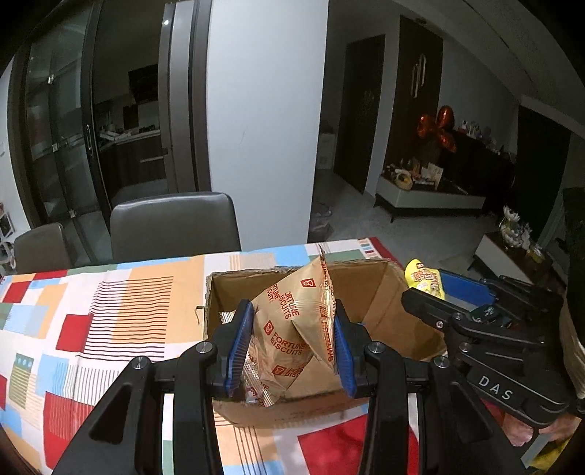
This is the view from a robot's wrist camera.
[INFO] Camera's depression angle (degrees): 35
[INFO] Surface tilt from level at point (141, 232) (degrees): 61
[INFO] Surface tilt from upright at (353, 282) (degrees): 1
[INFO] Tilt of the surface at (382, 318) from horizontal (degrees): 89
